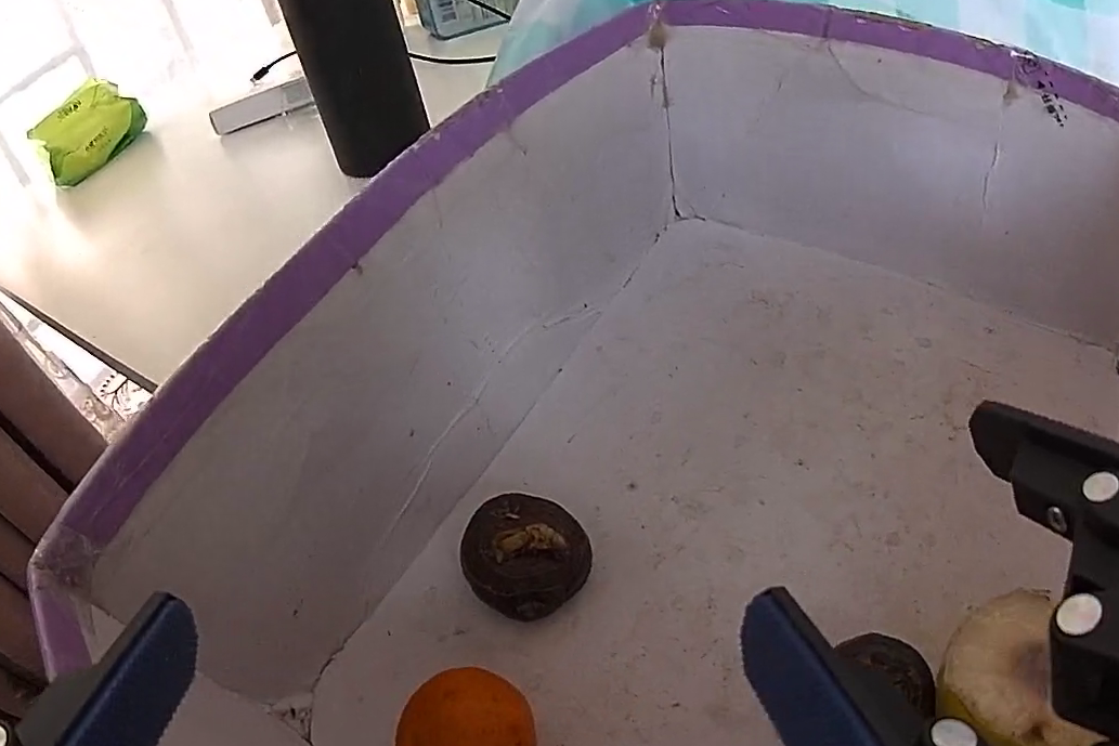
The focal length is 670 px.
The real-world width of the dark fruit at pixel (x=525, y=557) is close to 41 millimetres.
Between the orange at pixel (x=466, y=741) and the dark fruit at pixel (x=525, y=557), the nearer to the camera turns out to be the orange.
The box at pixel (x=799, y=17) lies at roughly 211 millimetres from the camera.
